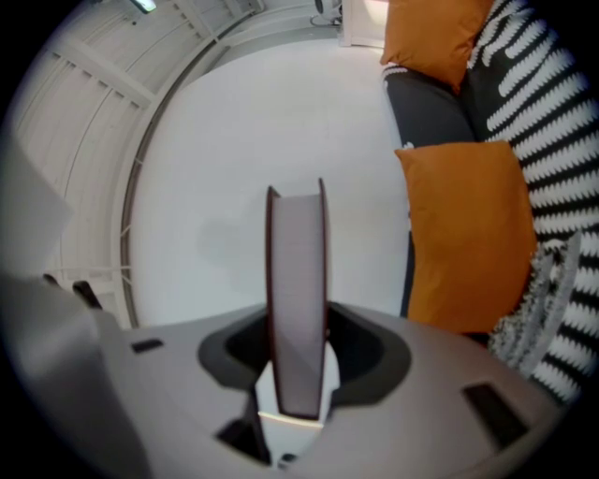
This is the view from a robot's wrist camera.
Determine whether the spot at [209, 205] is positioned at a distance of less than 0.9 m from the camera. (yes/no)
Answer: Yes.
Not the pixel distance, the real one: how far is the spot at [227, 254] from the spot at [188, 144]? Roughly is fine.
Answer: 0.81 m.
Quick one: depth of the spot at [188, 144]? Roughly is fine.
Answer: 0.67 m.
What distance separates the spot at [227, 254] from the camera? Roughly is fine.
Answer: 0.57 m.
For the spot at [174, 279] and the spot at [338, 164], which is farther from the camera?
Answer: The spot at [174, 279].
Q: distance between the spot at [174, 279] and the spot at [223, 305]? Roughly is fine.
Answer: 0.40 m.
